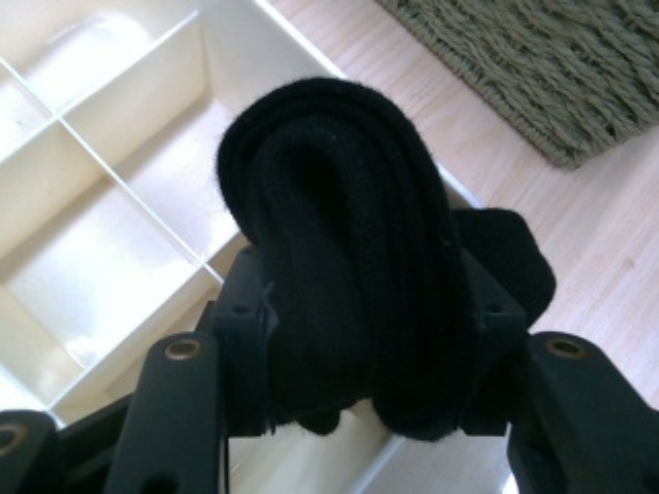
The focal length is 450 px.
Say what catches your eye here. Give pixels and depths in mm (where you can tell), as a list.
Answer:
- folded black sock [355,268]
- cream divided box [25,194]: 143 mm

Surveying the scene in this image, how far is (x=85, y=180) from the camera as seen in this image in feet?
0.54

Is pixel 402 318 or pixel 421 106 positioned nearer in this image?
pixel 402 318

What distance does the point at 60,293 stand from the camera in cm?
16.3

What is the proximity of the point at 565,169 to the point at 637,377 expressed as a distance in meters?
0.10

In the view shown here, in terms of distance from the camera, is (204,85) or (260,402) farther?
(204,85)

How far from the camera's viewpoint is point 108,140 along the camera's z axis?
158mm

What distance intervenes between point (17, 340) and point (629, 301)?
0.821 ft

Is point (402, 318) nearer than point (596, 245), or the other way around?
point (402, 318)

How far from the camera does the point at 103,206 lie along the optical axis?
171 millimetres

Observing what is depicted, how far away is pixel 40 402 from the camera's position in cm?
11.5

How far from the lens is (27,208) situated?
151 millimetres

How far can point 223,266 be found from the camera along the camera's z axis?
0.432 ft

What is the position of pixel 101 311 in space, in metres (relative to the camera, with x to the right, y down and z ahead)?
(-0.087, 0.025, 0.164)

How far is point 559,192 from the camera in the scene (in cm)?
21.7

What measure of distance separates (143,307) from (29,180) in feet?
0.20

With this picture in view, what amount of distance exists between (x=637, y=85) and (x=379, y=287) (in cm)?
15.7

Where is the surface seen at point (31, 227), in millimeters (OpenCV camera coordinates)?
(-112, -7, 160)
